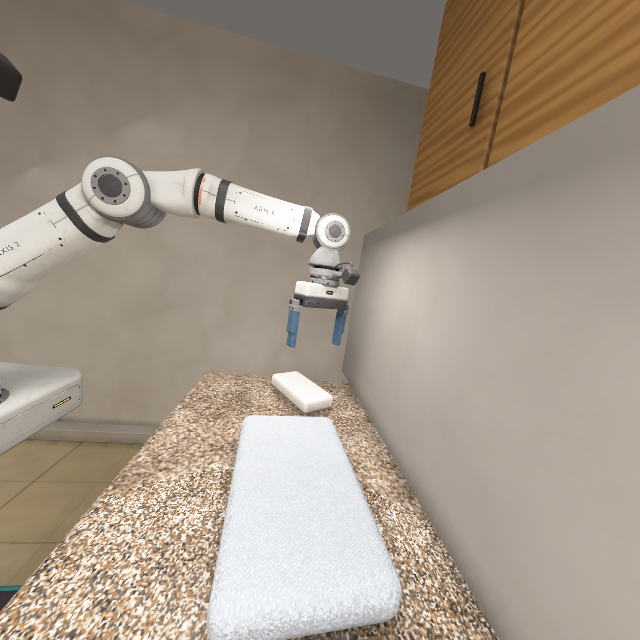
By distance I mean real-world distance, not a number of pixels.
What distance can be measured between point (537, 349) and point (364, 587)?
0.898ft

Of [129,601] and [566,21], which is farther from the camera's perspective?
[566,21]

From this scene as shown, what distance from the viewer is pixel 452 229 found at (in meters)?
0.380

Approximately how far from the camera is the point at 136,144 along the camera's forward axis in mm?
1474

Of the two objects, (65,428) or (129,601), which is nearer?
(129,601)

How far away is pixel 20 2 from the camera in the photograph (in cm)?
130.0

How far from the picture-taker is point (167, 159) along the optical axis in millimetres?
1508

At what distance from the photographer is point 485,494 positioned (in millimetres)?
269

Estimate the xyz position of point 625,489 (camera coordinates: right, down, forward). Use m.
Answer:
(0.207, 0.115, 0.166)

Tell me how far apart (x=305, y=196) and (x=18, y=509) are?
2.235 metres

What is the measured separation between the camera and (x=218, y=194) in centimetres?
43.2

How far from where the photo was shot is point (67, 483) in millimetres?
1330

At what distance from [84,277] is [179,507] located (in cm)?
187.4

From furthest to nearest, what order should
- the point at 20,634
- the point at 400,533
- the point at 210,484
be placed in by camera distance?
1. the point at 210,484
2. the point at 400,533
3. the point at 20,634

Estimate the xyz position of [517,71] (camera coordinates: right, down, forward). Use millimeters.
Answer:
(493, -620, 613)

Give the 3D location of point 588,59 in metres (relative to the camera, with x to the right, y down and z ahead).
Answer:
(0.500, -0.485, 0.458)

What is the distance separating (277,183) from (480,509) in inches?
70.66

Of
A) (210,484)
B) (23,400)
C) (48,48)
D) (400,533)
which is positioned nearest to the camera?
(400,533)

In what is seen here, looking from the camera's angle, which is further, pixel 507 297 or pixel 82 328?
pixel 82 328

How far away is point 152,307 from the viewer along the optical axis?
1.639m

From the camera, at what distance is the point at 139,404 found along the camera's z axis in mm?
1736

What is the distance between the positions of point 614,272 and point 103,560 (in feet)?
1.740

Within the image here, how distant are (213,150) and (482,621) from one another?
204.5 centimetres
